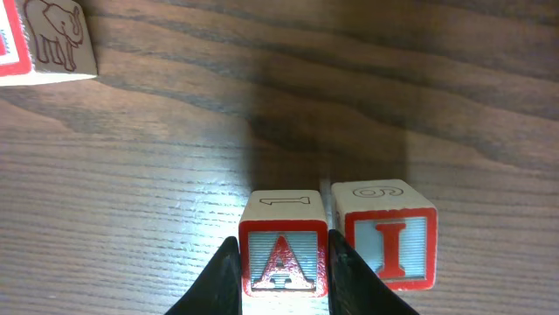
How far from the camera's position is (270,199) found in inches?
4.18

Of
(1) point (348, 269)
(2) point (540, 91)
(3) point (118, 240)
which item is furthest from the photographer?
(3) point (118, 240)

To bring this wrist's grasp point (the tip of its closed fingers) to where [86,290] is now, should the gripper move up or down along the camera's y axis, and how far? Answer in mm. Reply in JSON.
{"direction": "down", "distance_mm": 31}

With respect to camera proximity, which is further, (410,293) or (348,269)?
(410,293)

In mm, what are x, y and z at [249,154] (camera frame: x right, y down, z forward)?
(-11, -1, 119)

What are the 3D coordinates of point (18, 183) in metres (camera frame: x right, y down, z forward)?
(-0.117, 0.012, 0.127)

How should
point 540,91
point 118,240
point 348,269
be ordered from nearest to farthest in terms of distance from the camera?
point 348,269 < point 540,91 < point 118,240

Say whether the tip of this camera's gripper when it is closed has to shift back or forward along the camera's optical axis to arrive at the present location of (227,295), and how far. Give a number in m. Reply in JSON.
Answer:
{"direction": "back", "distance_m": 0.035}

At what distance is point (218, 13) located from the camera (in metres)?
0.109

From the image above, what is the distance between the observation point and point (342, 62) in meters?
0.110

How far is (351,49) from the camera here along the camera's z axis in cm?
10.9

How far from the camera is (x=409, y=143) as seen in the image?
0.115m

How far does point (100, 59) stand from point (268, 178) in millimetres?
84

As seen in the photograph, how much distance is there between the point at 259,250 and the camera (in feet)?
0.283

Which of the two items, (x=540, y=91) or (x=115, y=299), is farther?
(x=115, y=299)

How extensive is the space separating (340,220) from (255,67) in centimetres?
6.6

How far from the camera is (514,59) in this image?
0.351 ft

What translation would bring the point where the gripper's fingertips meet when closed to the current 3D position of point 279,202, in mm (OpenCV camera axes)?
(1, -18, 8)

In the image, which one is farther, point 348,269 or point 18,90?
point 18,90

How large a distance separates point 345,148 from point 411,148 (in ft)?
0.089

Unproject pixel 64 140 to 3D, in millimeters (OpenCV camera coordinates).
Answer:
(-92, -7, 122)

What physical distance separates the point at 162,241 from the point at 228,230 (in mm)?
31

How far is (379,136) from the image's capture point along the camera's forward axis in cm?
11.5

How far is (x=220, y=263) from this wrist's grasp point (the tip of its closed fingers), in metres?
0.027

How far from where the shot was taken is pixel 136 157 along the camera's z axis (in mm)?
122

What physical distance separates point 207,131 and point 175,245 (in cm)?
5.5

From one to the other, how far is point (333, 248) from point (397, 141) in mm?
58
